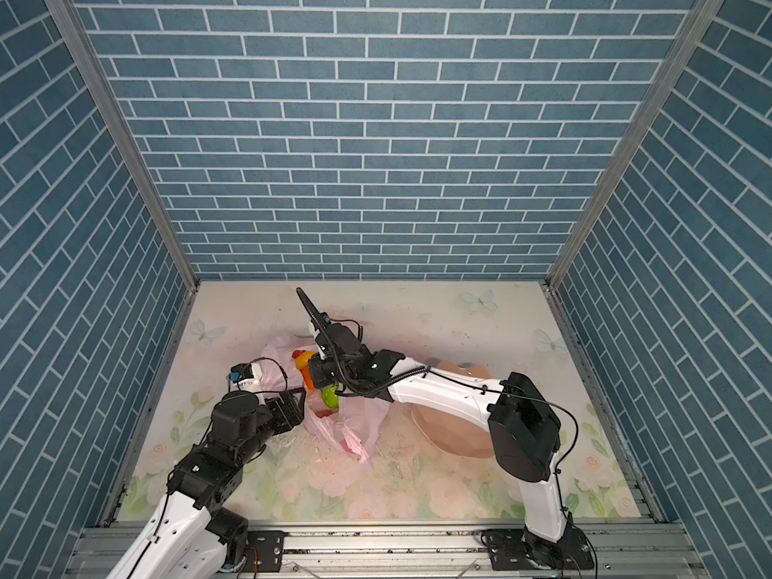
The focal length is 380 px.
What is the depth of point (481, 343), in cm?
109.0
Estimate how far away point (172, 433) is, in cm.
91.2
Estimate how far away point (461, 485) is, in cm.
83.9
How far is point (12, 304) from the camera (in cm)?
61.7
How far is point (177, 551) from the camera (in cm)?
49.5
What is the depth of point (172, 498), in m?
0.520
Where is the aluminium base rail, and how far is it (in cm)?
(313, 552), 76.3 cm
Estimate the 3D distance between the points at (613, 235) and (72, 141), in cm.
126.9
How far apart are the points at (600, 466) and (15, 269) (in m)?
1.218
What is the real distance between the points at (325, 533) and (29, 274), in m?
0.729
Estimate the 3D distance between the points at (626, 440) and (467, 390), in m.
0.683
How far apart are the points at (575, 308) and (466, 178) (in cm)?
54.1
